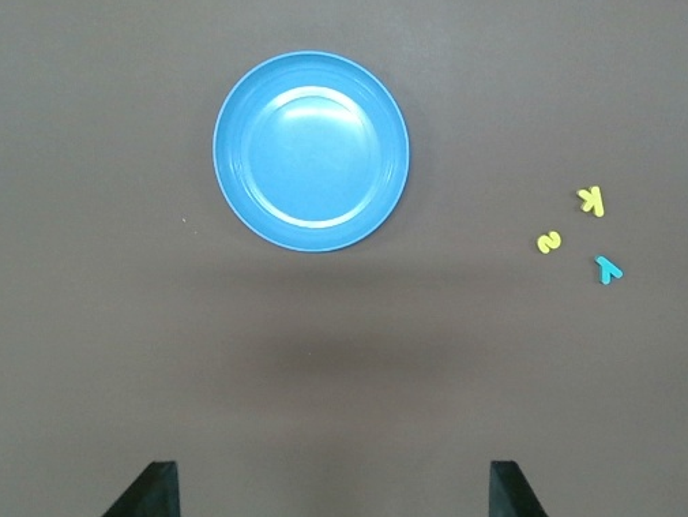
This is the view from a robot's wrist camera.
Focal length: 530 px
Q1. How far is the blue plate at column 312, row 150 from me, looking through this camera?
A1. Around 55.5 cm.

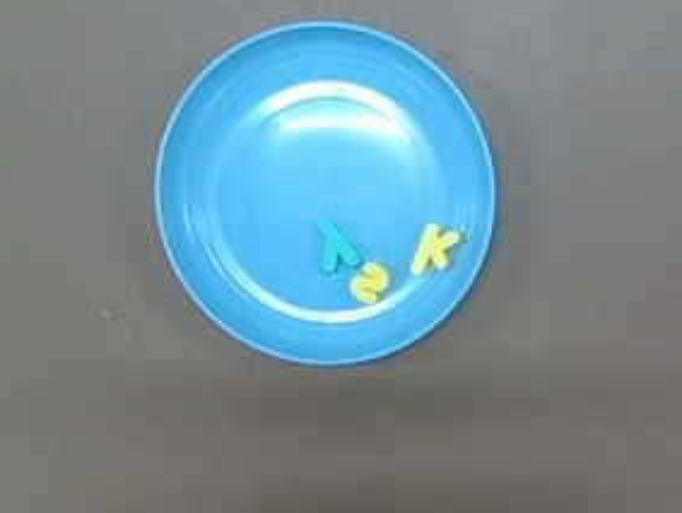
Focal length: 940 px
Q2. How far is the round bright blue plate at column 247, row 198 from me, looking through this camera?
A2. Around 57.3 cm.

